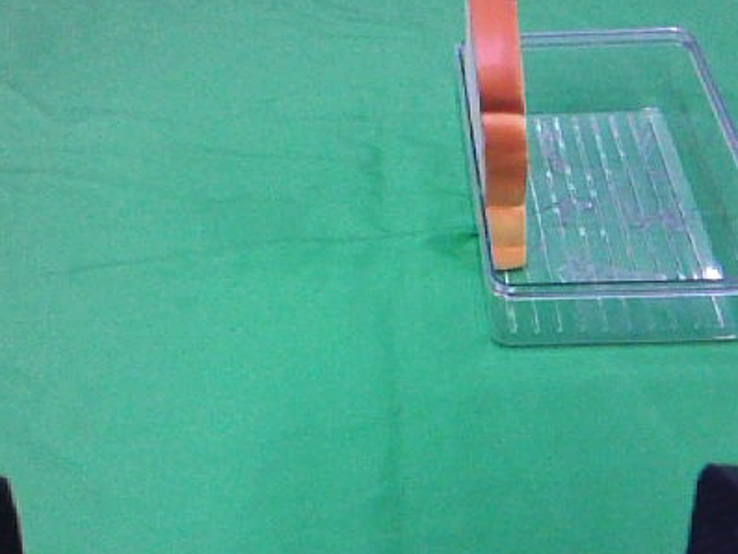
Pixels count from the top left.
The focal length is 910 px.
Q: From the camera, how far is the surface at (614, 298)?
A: 42.2 centimeters.
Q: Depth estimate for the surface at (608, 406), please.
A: 42.1 centimeters.
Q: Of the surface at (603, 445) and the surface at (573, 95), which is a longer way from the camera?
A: The surface at (573, 95).
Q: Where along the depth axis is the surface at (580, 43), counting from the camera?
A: 53.3 centimeters.
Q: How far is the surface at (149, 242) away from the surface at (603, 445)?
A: 25.7 centimeters.
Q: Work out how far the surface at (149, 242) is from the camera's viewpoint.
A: 49.6 centimeters.
